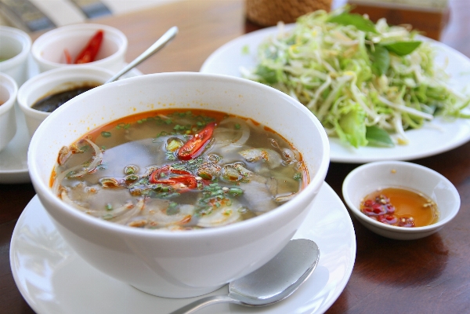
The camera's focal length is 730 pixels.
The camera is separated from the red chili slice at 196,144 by 438 millimeters.
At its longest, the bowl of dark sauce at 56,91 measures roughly 70 millimeters.
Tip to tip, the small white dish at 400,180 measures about 81 millimeters.
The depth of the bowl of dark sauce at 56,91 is 548 millimeters.
